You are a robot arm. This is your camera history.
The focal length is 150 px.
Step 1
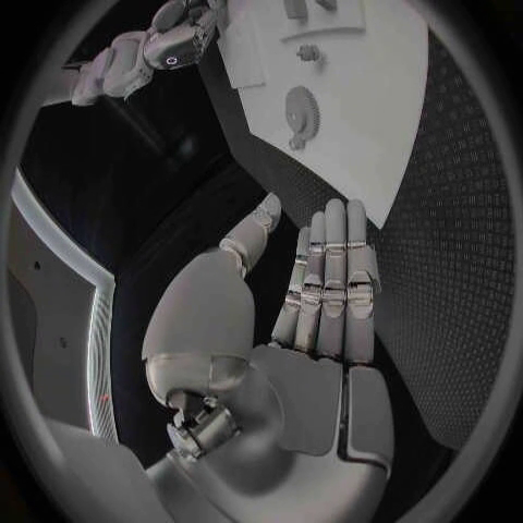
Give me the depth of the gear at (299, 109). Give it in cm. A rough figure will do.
13 cm.

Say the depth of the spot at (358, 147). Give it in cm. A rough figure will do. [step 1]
11 cm.

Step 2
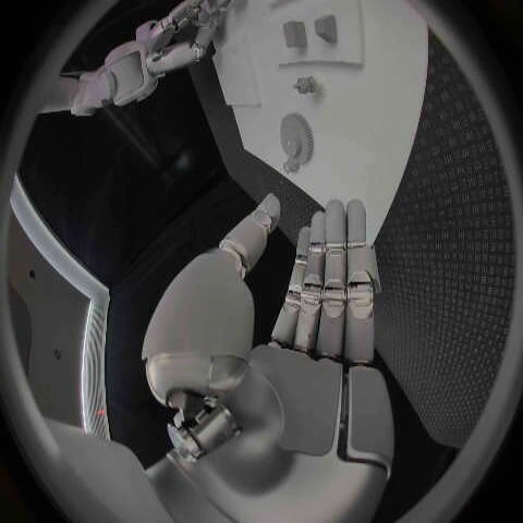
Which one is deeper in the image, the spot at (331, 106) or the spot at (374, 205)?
The spot at (374, 205).

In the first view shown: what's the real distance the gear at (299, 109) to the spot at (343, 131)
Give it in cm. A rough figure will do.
5 cm.

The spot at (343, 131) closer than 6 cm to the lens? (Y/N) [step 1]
N.

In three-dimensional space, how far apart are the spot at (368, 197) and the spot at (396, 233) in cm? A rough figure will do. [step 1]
4 cm.

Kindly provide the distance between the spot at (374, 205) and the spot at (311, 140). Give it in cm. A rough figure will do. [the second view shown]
9 cm.

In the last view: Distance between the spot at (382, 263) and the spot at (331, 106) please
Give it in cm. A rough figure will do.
15 cm.

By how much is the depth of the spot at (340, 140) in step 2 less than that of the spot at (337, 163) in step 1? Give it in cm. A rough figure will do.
3 cm.

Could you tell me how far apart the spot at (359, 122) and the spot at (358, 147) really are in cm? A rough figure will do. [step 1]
2 cm.

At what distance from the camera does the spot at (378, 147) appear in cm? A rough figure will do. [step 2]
8 cm.

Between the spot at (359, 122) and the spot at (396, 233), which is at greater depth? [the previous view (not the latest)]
The spot at (396, 233).

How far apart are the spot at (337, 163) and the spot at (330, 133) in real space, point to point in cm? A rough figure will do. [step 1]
3 cm.

